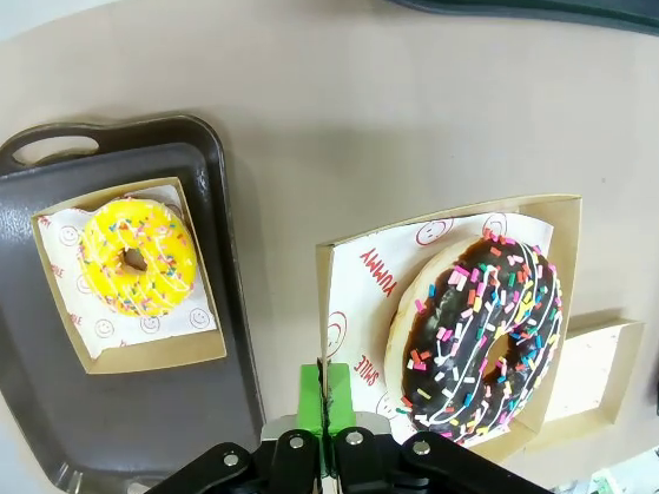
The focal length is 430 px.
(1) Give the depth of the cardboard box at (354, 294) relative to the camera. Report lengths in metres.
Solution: Estimated at 0.144 metres.
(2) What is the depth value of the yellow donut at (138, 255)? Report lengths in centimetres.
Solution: Close to 29.5 centimetres.
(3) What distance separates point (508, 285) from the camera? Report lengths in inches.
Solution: That's 6.1 inches.
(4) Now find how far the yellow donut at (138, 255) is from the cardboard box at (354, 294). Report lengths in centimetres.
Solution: Roughly 21.3 centimetres in a straight line.
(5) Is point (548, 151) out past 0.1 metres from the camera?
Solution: Yep.
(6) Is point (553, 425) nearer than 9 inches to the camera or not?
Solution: Nope.
